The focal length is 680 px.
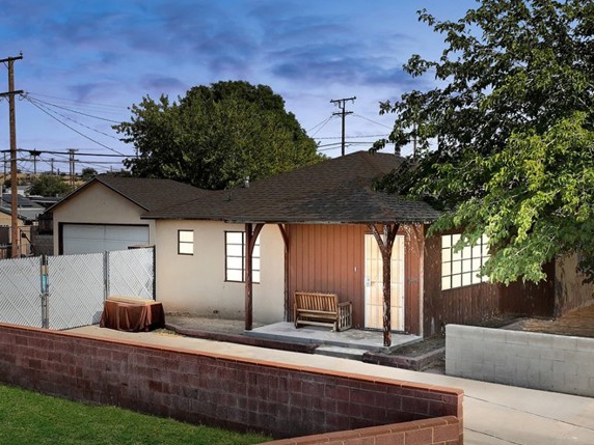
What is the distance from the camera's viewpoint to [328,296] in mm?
14918

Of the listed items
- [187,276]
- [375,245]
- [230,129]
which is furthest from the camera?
[230,129]

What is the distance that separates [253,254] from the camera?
17.1m

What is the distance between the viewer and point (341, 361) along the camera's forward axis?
42.1 feet

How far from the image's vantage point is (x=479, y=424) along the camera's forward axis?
864 cm

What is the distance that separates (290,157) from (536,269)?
27.2 metres

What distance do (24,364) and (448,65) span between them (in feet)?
30.3

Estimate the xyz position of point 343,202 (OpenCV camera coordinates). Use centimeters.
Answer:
(105, -44, 1537)

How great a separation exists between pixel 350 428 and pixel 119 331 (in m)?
9.67

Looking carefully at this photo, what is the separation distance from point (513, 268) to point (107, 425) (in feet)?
22.2

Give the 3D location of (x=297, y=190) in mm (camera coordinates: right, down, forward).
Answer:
(20, -834, 17735)

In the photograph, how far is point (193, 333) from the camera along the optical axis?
15627 mm

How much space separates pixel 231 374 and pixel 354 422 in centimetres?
181

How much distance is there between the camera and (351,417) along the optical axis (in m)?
7.85

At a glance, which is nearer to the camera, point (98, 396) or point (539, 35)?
point (98, 396)

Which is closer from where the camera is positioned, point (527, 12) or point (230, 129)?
point (527, 12)

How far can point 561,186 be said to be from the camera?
10413 mm

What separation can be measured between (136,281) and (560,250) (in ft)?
35.7

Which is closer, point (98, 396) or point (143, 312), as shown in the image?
point (98, 396)

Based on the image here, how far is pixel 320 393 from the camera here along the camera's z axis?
26.4 feet

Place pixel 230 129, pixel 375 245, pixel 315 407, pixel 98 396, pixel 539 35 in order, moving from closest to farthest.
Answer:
pixel 315 407, pixel 98 396, pixel 539 35, pixel 375 245, pixel 230 129

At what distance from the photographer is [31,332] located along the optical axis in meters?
10.8

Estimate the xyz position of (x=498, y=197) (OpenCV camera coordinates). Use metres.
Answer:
(3.40, -0.42, 11.33)
